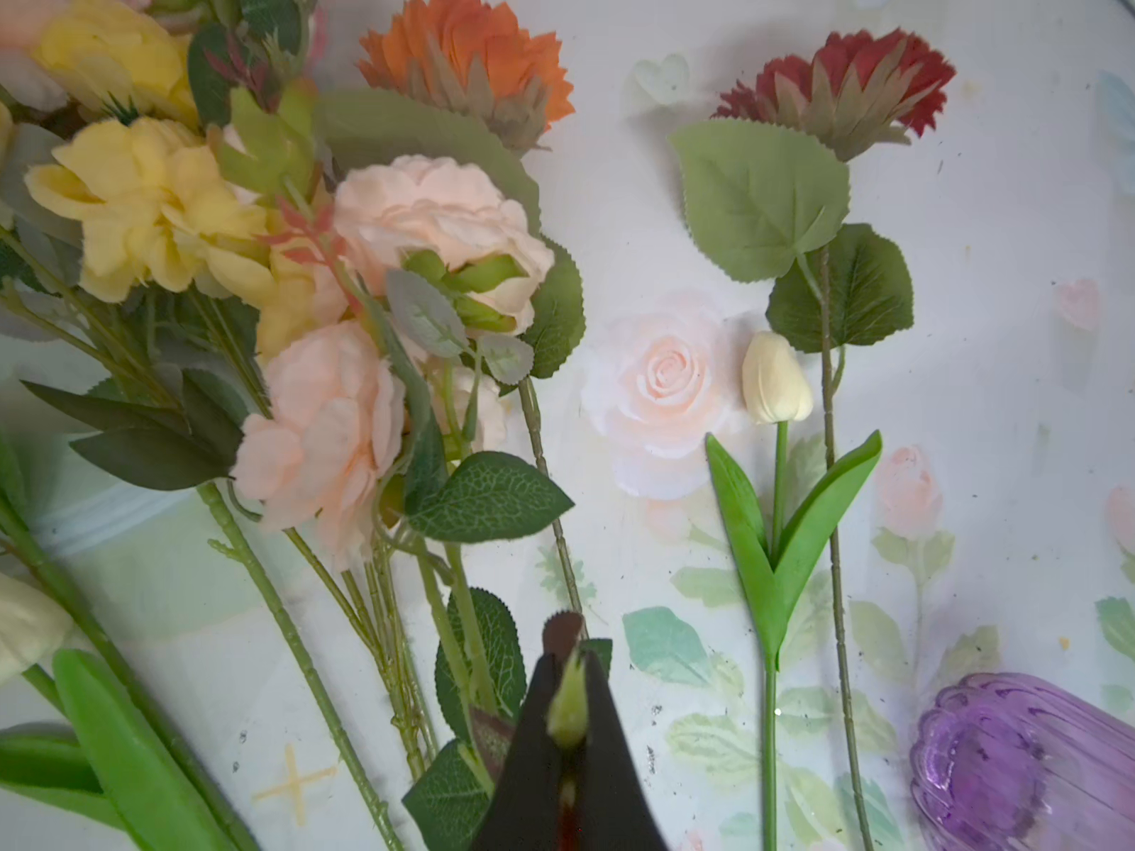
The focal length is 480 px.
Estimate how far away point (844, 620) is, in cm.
25.7
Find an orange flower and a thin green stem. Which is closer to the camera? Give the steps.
Orange flower: pixel (455, 51), depth ≈ 17.1 cm
Thin green stem: pixel (782, 427), depth ≈ 23.9 cm
Comparison: 17.1 < 23.9
Closer: orange flower
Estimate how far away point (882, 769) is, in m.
0.25
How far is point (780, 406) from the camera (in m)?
0.23
